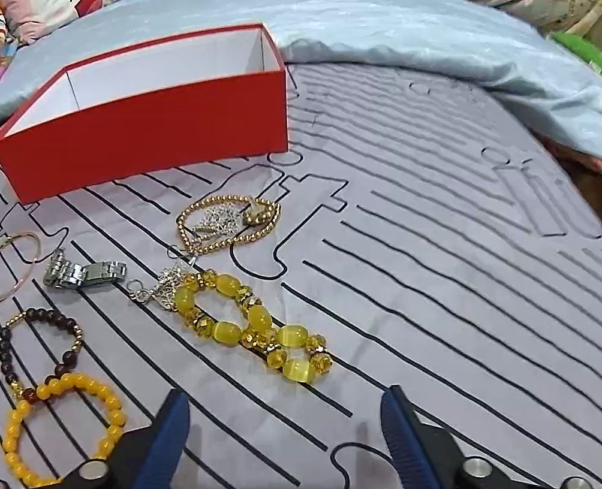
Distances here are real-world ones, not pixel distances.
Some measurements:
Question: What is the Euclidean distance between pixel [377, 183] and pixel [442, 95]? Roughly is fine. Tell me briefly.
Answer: approx 20 centimeters

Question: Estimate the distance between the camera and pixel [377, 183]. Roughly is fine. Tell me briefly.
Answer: Its depth is about 25 centimeters.

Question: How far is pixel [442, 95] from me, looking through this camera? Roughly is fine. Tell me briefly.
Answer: About 37 centimeters from the camera.

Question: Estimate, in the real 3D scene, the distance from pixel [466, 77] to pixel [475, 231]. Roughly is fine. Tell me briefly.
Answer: Around 32 centimeters, point to point.

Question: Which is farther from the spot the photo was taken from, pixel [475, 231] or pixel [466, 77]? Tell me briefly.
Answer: Pixel [466, 77] lies farther out.

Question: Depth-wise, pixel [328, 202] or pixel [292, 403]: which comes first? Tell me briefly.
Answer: Pixel [292, 403] is nearer.

